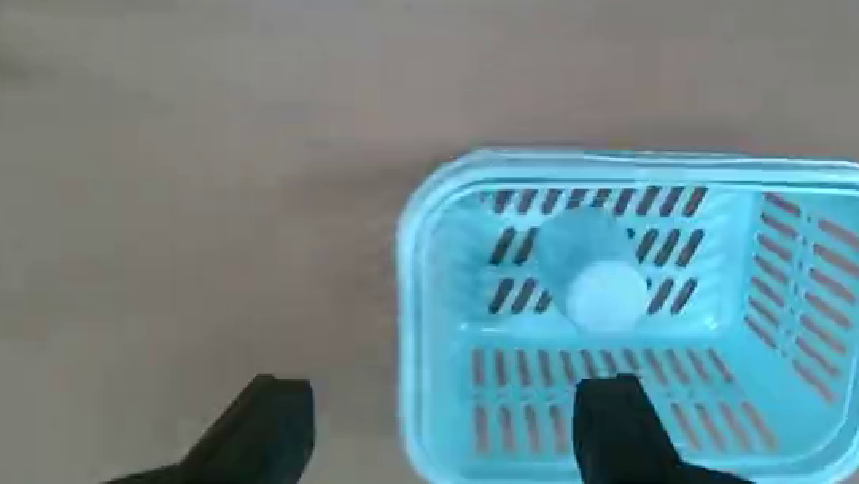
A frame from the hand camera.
> Roughly how far is the cup at (597, 279) from the basket at (816, 282) in the actual scene in centimetres? Return JSON.
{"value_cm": 14}
> Set the gripper width for the cup at (597, 279): how wide is it in centimetres? Return JSON.
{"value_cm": 6}
